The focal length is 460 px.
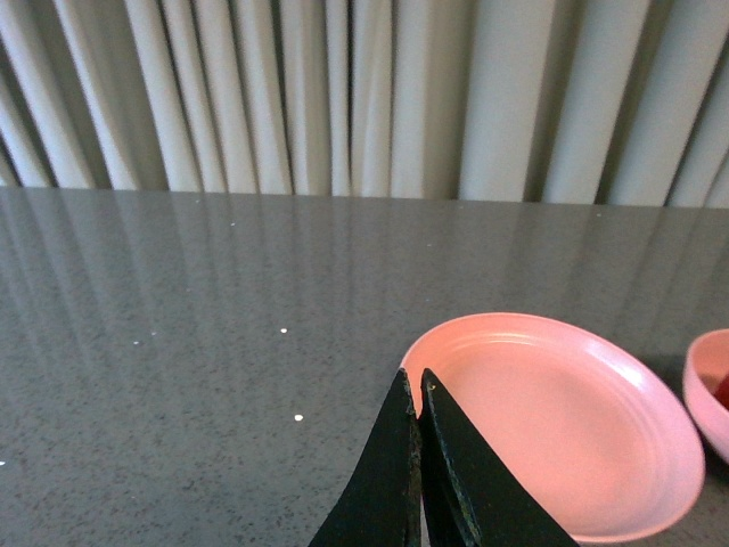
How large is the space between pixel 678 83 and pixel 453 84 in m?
0.285

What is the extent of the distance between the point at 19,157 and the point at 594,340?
833 millimetres

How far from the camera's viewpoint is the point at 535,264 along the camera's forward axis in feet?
1.775

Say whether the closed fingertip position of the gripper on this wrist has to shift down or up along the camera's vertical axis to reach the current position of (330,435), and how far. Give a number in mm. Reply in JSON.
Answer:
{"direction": "down", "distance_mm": 87}

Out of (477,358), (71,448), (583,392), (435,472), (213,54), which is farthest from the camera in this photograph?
(213,54)

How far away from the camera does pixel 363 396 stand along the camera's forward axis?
0.350 meters

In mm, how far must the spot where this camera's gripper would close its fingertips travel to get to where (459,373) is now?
277

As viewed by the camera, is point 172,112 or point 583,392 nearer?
point 583,392

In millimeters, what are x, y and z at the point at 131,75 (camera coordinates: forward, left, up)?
(641, 330, 290)

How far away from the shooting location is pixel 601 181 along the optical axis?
0.694 metres

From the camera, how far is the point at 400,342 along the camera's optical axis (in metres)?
0.408

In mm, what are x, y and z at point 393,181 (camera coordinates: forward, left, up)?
(689, -45, 149)

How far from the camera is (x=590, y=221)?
0.658m

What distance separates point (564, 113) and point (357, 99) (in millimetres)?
291

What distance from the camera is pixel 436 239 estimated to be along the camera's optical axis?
596mm

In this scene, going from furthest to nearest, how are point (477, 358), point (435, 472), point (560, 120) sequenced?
1. point (560, 120)
2. point (477, 358)
3. point (435, 472)

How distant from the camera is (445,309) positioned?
0.455 metres

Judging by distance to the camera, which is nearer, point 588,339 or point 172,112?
point 588,339

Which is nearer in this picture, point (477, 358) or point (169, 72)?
point (477, 358)

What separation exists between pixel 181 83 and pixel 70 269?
293 millimetres

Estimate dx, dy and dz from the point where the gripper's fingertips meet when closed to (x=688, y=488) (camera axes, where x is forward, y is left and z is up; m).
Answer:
(0.158, -0.178, -0.099)

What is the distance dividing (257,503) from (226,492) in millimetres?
22

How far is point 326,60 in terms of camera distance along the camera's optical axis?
605 mm

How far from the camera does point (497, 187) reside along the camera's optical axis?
0.681m

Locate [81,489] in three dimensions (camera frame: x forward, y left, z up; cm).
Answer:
(27.8, 17.4, -12.9)

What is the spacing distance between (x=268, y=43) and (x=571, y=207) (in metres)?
0.502

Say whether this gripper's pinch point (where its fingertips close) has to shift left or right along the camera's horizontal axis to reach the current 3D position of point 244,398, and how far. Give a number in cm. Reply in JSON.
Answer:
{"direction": "left", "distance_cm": 10.0}
